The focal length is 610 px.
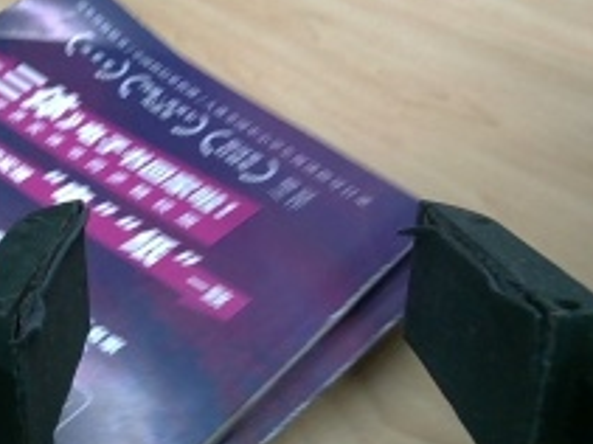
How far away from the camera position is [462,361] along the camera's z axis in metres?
0.092

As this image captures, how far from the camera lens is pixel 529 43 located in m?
0.339

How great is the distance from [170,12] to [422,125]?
5.70 inches

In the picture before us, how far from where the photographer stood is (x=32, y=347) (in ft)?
0.229

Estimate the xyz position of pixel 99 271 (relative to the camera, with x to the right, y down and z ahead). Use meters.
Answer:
(-0.055, 0.014, 0.165)

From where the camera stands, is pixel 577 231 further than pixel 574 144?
No

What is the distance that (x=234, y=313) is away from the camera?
0.164 meters

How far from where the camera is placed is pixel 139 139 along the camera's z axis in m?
0.204

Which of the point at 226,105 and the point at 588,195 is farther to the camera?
the point at 588,195

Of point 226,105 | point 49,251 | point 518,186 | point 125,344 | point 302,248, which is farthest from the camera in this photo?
point 518,186

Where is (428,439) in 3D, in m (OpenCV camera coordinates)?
(0.036, 0.061, 0.180)

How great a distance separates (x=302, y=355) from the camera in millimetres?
159

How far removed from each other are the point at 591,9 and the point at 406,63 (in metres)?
0.136

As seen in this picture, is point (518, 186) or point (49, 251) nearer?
point (49, 251)

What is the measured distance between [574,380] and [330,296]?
0.328 ft

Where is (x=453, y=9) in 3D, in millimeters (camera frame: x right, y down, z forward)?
(86, -118, 354)

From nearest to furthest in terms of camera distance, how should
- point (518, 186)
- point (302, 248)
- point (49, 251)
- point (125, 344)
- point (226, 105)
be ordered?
point (49, 251), point (125, 344), point (302, 248), point (226, 105), point (518, 186)

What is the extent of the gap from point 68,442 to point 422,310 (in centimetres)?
8.5

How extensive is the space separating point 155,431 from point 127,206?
71 mm

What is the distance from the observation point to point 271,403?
0.502 feet

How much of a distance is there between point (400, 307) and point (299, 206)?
1.67 inches

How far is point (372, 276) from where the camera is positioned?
0.181 m

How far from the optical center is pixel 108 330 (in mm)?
154
